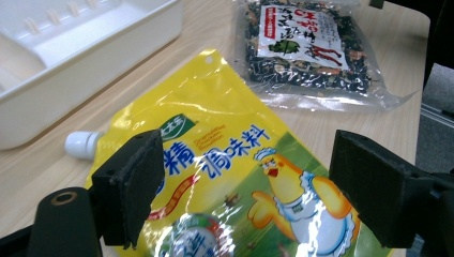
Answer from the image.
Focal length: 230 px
Hey, how wide's the white cap seen at (80, 141)? Round it. My estimate is 2cm.
i need the depth for the yellow pouch seen at (250, 201)
Round it. 14cm.
